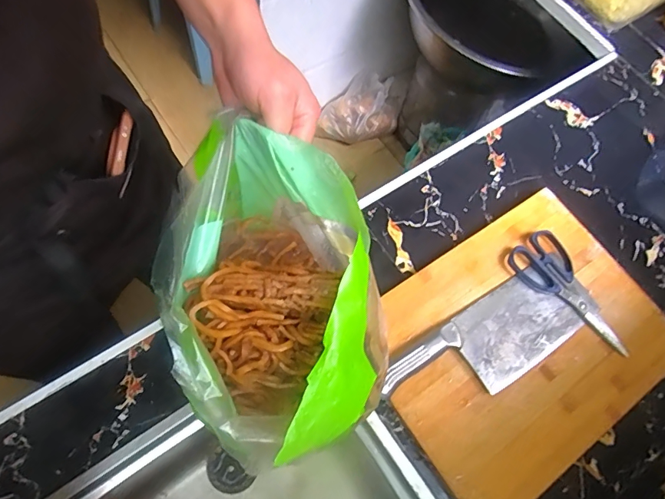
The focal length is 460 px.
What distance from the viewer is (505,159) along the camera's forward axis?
654mm

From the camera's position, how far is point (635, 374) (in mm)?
523

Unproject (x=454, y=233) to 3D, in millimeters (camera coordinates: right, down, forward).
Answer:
(165, -21, 619)

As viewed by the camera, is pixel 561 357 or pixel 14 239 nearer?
pixel 14 239

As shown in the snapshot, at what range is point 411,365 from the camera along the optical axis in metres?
0.51

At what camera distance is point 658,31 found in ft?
2.30

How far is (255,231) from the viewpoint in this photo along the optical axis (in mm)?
494

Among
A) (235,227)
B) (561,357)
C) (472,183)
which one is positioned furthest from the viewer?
(472,183)

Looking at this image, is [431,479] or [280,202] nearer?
[280,202]

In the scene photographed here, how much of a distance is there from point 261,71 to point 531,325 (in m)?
0.42

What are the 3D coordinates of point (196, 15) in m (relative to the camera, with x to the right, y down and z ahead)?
(-0.113, -0.194, 0.378)

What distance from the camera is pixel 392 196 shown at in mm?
640

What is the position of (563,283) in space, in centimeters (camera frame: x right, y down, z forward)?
(28.2, 4.2, 55.7)

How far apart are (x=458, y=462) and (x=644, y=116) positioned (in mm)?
555

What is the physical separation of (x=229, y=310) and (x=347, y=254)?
10.5 cm

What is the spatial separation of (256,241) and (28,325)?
0.846ft

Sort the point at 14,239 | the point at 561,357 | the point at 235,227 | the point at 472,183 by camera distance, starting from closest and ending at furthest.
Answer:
the point at 14,239 < the point at 235,227 < the point at 561,357 < the point at 472,183

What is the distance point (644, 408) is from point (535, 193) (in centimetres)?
28.9

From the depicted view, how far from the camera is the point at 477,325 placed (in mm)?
543

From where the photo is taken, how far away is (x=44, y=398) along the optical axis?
49.6 cm

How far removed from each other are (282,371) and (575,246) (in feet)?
1.38

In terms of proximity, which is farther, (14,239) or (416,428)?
(416,428)

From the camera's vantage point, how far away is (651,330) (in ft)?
1.78
